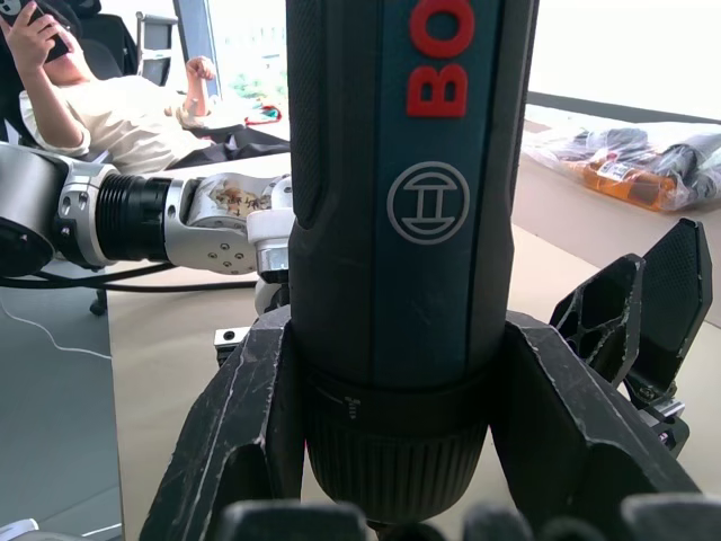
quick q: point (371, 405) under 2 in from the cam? no
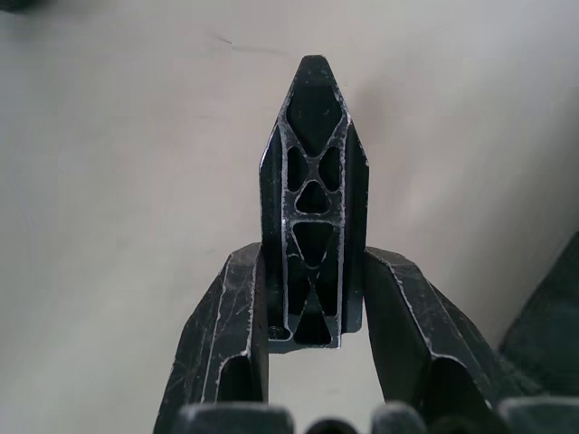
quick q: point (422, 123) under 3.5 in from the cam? no
